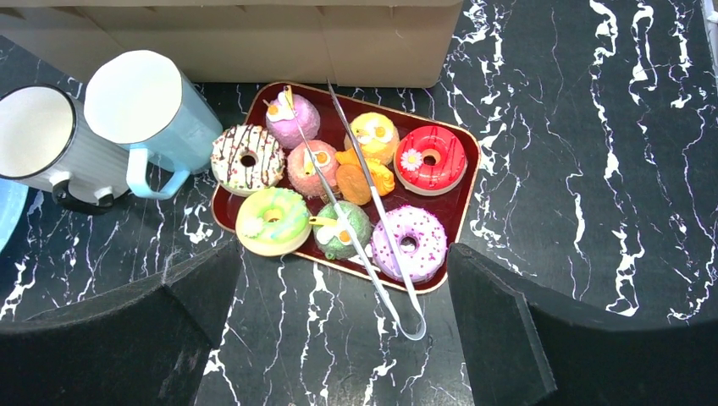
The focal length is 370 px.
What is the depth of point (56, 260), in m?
0.382
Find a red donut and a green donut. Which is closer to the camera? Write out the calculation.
Red donut: at (429, 156), depth ≈ 36.5 cm
Green donut: at (273, 227), depth ≈ 32.1 cm
Depths: 32.1 < 36.5
Answer: green donut
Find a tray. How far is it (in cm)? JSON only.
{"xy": [450, 203], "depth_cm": 36.1}
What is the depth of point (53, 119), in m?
0.312
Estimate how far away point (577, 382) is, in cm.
6.2
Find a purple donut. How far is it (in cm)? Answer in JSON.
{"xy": [415, 224], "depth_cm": 32.8}
